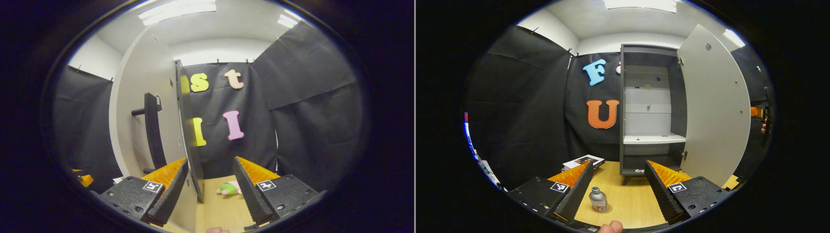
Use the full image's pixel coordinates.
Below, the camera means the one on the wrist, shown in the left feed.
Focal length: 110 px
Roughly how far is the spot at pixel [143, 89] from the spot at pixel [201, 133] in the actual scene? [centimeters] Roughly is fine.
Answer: Approx. 78 cm
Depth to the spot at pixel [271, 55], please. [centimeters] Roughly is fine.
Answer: Approx. 65 cm
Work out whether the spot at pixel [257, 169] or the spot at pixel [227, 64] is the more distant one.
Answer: The spot at pixel [227, 64]
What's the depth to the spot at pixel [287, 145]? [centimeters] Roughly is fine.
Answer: Approx. 73 cm
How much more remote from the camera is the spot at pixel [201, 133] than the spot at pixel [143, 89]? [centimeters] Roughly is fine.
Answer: Approx. 75 cm
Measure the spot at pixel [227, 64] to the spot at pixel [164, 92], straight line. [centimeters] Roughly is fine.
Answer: Approx. 106 cm
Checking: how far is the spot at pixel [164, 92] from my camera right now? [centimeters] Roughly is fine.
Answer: Approx. 28 cm
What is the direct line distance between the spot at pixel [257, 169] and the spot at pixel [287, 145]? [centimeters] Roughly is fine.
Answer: Approx. 95 cm
